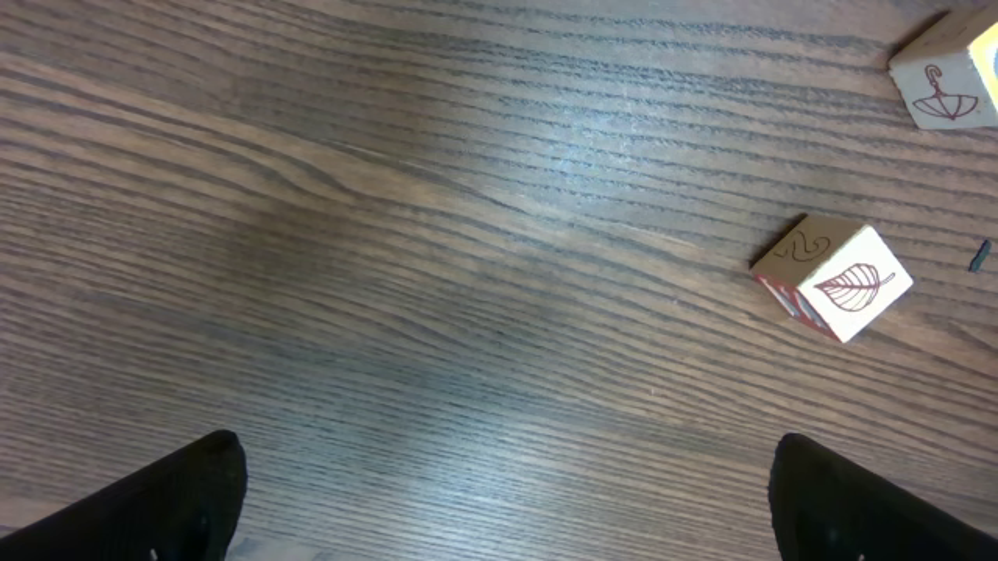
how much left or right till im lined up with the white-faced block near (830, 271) right 10.8 cm
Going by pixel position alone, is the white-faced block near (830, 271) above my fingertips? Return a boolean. true
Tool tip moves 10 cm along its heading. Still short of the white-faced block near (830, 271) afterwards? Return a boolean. false
